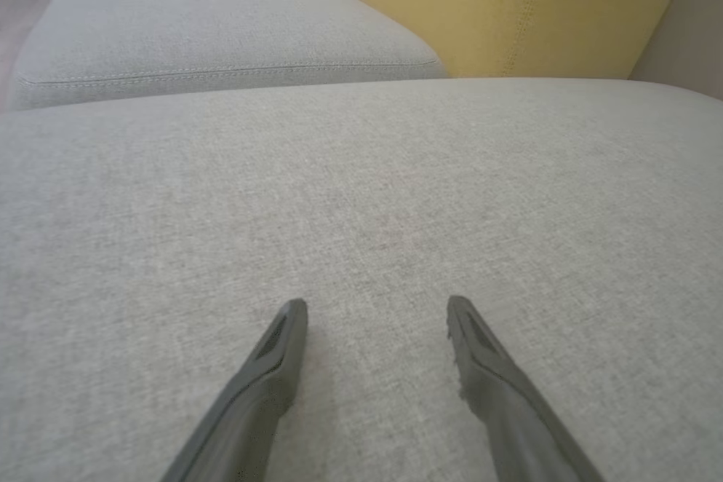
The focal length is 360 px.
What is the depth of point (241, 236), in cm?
13.1
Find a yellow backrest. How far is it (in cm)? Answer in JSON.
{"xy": [493, 37], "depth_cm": 49.4}
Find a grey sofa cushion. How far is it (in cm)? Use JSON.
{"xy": [115, 48], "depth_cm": 35.9}
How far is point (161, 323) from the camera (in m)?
0.104
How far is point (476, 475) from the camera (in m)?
0.087
